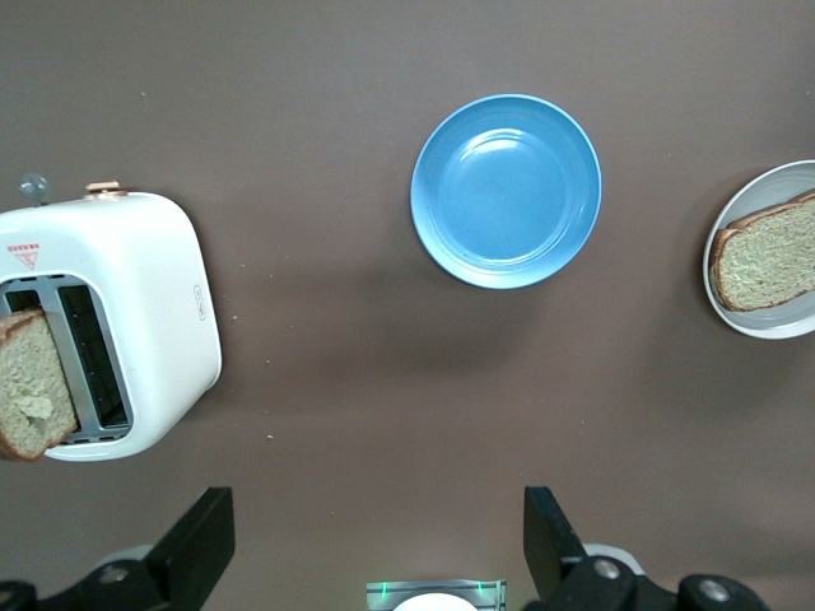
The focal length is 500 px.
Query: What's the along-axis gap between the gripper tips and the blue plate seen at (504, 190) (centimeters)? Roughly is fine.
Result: 38 centimeters
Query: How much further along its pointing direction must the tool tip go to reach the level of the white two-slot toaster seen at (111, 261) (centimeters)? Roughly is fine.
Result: 23 centimeters
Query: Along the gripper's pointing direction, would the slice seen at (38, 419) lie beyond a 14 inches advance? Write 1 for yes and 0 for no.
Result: 0
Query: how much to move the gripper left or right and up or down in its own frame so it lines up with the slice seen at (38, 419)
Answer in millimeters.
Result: left by 284 millimeters, then down by 43 millimeters
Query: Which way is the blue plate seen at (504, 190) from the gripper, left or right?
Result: right
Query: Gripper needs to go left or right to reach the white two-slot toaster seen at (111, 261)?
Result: left
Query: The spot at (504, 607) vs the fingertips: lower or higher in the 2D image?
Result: lower
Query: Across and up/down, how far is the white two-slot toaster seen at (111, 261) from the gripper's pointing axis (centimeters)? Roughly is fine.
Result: left by 23 centimeters, then up by 8 centimeters
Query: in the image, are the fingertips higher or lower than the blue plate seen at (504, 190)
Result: lower
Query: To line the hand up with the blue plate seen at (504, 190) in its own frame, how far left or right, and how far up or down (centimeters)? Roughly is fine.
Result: right by 11 centimeters, then up by 16 centimeters
